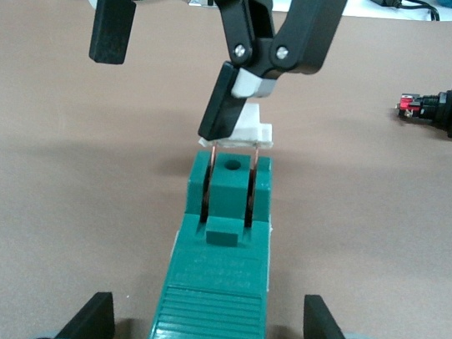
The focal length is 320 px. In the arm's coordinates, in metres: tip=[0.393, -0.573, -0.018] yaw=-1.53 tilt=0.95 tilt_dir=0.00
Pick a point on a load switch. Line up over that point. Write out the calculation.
Load switch: at (223, 271)
Going straight down, the gripper lands at: (209, 312)
Offset right in the image ≈ 0.006 m
Offset up in the image ≈ -0.004 m
Image right, in the arm's axes = (cos(yaw), sin(yaw)) = (cos(-1.53), sin(-1.53)) = (0.041, -0.999)
Image up, in the arm's axes = (-sin(yaw), cos(yaw)) = (0.999, 0.041)
Move = offset right * image right + offset up * image up = 0.006 * (0.041, -0.999) + (-0.004) * (0.999, 0.041) = (-0.004, -0.006) m
New position = tip + move = (0.393, -0.573) + (-0.004, -0.006) = (0.389, -0.579) m
Length of the move = sqrt((-0.004)^2 + (-0.006)^2) = 0.007 m
Lined up before the move (within 0.02 m)? 0.007 < 0.02, so yes
